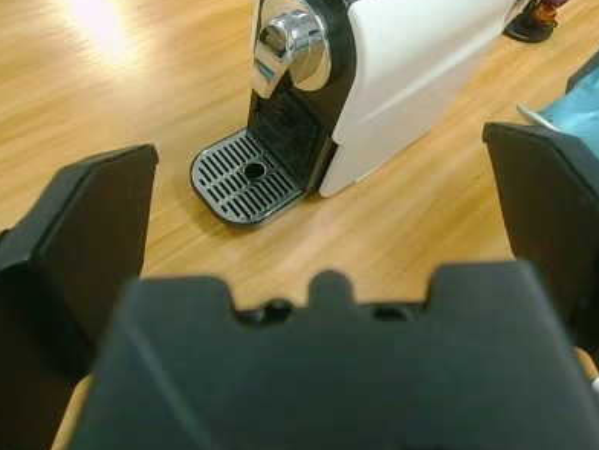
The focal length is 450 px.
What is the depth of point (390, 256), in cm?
41.8
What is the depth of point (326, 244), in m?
0.410
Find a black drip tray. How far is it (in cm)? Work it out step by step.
Location: (239, 179)
Edges: (210, 147), (272, 215)
Apparent size = √((272 − 210)² + (215 − 147)²) = 92 px
Real size ≈ 8.3 cm
Distance from the camera = focal length × real size ÷ apparent size = 450 × 8.3 ÷ 92 = 40.6 cm
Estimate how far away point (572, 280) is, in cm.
8.5
